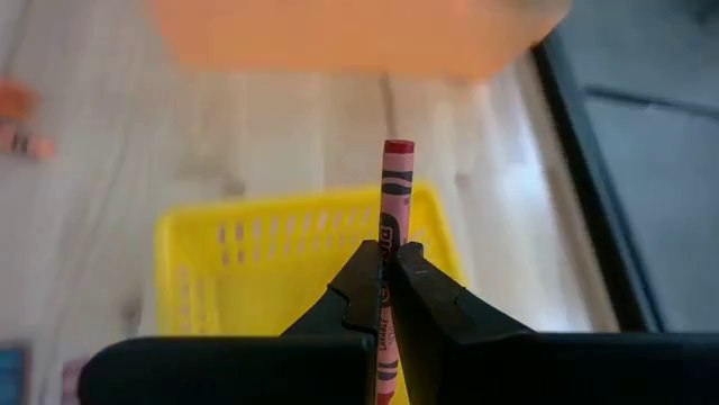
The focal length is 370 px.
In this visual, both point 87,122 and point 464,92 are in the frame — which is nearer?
point 87,122

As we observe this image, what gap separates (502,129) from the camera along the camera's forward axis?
0.882ft

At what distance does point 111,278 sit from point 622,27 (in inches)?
104.63

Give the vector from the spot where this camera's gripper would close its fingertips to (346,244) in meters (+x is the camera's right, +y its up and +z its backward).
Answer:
(-0.016, -0.003, -0.076)

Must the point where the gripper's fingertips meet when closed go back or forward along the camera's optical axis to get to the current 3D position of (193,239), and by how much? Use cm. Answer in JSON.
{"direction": "forward", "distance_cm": 2.9}

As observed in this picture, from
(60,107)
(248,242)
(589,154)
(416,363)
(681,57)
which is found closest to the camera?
(416,363)

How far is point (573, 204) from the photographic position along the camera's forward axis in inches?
10.24

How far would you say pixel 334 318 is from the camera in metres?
0.063

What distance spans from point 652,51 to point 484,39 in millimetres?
2487

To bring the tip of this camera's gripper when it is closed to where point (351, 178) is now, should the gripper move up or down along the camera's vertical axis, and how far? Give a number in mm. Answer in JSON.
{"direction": "up", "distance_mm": 32}

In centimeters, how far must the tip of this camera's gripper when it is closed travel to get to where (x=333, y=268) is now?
8.6

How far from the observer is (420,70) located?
0.843ft

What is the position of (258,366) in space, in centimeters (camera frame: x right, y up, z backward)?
(-0.9, -1.5, -3.4)

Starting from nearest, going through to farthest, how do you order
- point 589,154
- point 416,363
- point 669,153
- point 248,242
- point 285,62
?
point 416,363 → point 248,242 → point 285,62 → point 589,154 → point 669,153

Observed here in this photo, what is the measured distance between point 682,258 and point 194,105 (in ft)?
6.321

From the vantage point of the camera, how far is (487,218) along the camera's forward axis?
0.235 metres

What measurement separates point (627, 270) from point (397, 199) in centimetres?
21.2

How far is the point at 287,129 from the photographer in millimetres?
218

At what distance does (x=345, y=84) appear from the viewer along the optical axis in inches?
9.59

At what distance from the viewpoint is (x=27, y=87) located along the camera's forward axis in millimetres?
186

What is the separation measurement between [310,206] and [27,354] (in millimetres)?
129

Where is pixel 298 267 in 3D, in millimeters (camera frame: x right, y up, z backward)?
(-29, -33, -185)

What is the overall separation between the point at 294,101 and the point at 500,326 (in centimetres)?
19.6

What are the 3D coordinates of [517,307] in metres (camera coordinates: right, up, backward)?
(0.096, -0.063, -0.217)

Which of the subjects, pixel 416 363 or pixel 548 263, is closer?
pixel 416 363

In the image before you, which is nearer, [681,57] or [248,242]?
[248,242]

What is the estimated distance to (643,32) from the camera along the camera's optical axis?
207.5 cm
